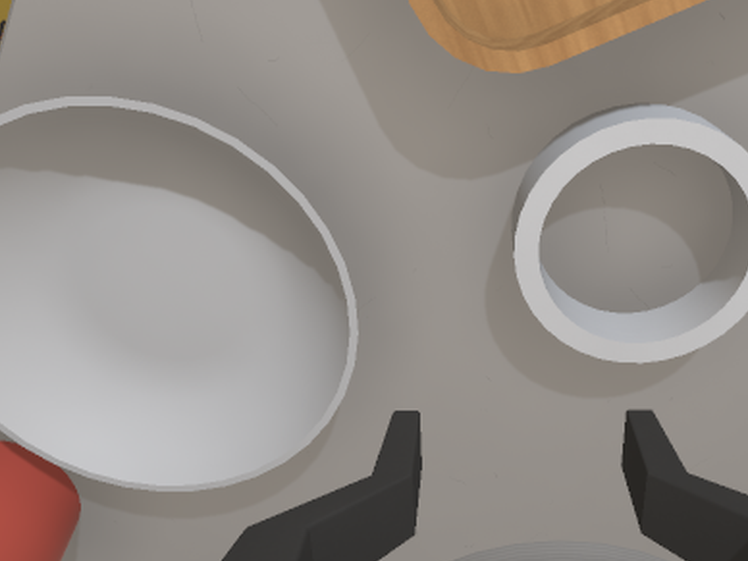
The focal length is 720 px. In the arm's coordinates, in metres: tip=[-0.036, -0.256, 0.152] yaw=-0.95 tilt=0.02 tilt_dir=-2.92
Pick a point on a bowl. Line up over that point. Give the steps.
Bowl: pixel (132, 293)
Spot straight below the gripper: (503, 224)
Error right in the image ≈ -0.145 m
Error up in the image ≈ -0.028 m
Image right, in the arm's axes = (cos(yaw), sin(yaw)) = (cos(-0.95), sin(-0.95)) = (0.582, -0.813)
Image up, in the arm's axes = (-sin(yaw), cos(yaw)) = (0.813, 0.582)
Move = error right × image right + error up × image up = -0.145 × (0.582, -0.813) + (-0.028) × (0.813, 0.582) = (-0.107, 0.102) m
New position = tip + move = (-0.036, -0.256) + (-0.107, 0.102) = (-0.143, -0.154) m
Length of the move = √((-0.107)² + 0.102²) = 0.148 m
Lined up before moving (within 0.02 m)? 0.148 ≥ 0.02, so no
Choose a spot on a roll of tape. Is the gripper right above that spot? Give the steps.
Roll of tape: pixel (685, 313)
Spot straight below the gripper: (503, 224)
Error right in the image ≈ 0.070 m
Error up in the image ≈ -0.033 m
Image right, in the arm's axes = (cos(yaw), sin(yaw)) = (cos(-0.95), sin(-0.95)) = (0.582, -0.813)
Image up, in the arm's axes = (-sin(yaw), cos(yaw)) = (0.813, 0.582)
Move = error right × image right + error up × image up = 0.070 × (0.582, -0.813) + (-0.033) × (0.813, 0.582) = (0.014, -0.076) m
New position = tip + move = (-0.036, -0.256) + (0.014, -0.076) = (-0.022, -0.332) m
Length of the move = √(0.014² + (-0.076)²) = 0.077 m
Lined up (within 0.02 m)? 0.077 ≥ 0.02, so no
